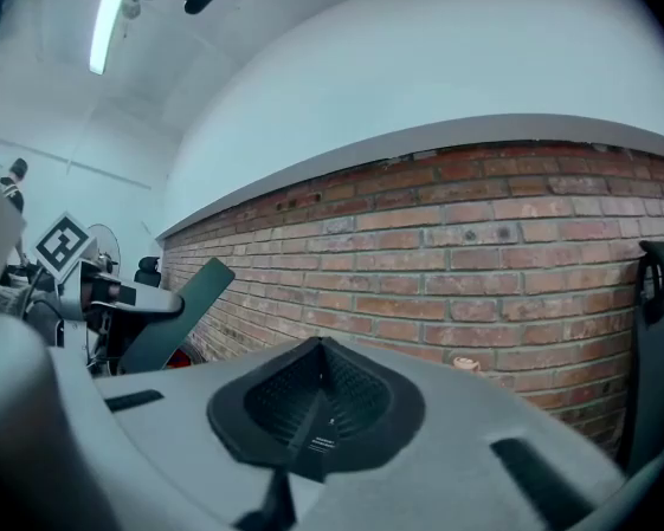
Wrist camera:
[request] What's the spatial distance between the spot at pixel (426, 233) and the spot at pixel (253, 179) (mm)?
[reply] 602 mm
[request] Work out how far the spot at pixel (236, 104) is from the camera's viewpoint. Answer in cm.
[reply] 86.0 cm
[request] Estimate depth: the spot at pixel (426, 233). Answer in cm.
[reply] 42.3 cm
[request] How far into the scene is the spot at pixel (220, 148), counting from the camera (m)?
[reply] 0.820 m
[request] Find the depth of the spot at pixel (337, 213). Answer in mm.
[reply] 554 mm
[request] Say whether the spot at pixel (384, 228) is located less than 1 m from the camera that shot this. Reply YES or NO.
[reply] YES
